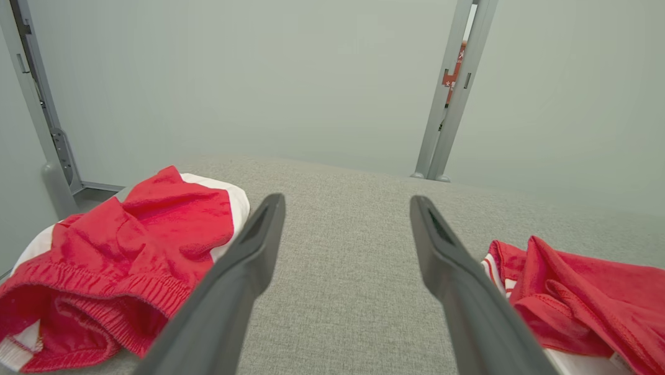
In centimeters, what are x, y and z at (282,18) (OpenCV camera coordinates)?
(-10.9, -36.7, 65.3)

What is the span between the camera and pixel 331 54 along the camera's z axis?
2.227 feet

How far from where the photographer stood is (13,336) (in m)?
0.18

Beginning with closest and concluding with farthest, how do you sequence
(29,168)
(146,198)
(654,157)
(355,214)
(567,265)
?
(567,265), (146,198), (355,214), (29,168), (654,157)

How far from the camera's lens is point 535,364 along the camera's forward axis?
5.3 centimetres

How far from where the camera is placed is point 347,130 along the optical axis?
0.76m

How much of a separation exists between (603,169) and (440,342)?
82.2 centimetres

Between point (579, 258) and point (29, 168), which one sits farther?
point (29, 168)

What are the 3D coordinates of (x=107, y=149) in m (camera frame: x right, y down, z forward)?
(-0.630, -0.107, 0.842)

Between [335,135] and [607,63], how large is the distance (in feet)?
2.06

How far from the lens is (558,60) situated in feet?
2.10

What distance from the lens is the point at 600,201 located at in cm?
78.3

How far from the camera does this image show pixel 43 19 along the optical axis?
2.262ft

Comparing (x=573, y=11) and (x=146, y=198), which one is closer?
(x=146, y=198)

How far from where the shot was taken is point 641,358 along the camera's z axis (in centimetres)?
16.6

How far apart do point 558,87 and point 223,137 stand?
2.677ft

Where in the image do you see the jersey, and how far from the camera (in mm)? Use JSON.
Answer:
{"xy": [611, 310], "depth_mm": 193}

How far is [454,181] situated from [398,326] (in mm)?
646
